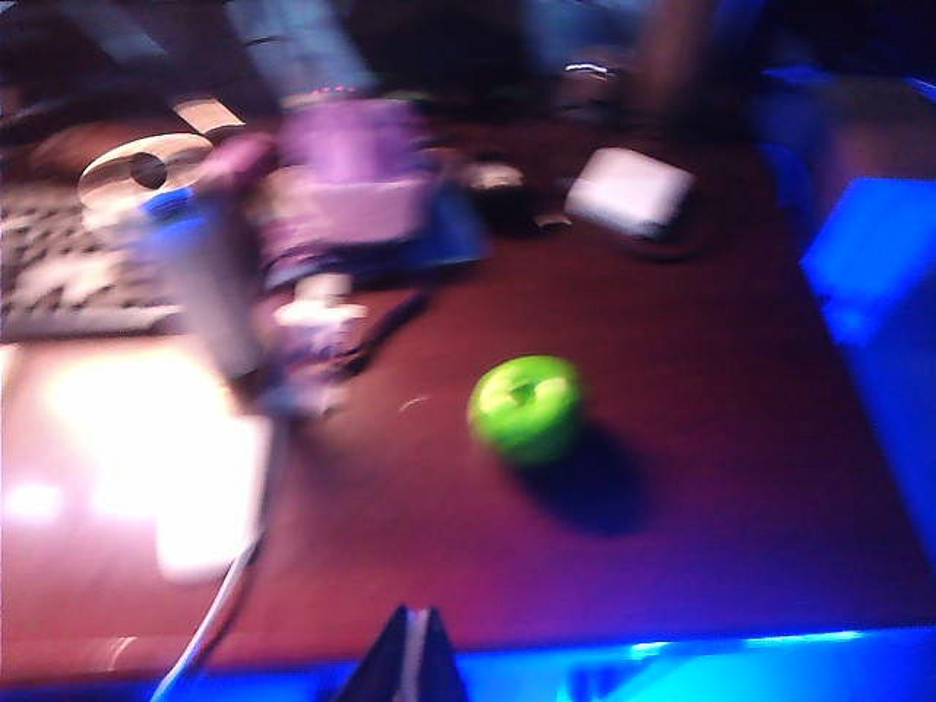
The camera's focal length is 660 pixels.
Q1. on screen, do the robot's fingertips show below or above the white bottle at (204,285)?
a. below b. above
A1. a. below

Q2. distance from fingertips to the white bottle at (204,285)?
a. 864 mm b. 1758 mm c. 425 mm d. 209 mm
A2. c. 425 mm

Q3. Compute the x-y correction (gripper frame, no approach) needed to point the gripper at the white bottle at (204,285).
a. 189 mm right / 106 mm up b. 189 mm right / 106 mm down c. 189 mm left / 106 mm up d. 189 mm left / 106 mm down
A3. d. 189 mm left / 106 mm down

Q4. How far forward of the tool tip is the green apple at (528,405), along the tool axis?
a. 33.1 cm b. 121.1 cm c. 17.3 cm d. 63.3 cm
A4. a. 33.1 cm

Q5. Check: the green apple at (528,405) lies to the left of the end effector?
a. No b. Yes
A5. a. No

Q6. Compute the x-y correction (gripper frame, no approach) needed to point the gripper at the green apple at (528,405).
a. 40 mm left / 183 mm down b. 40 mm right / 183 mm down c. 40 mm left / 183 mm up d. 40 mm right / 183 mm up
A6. b. 40 mm right / 183 mm down

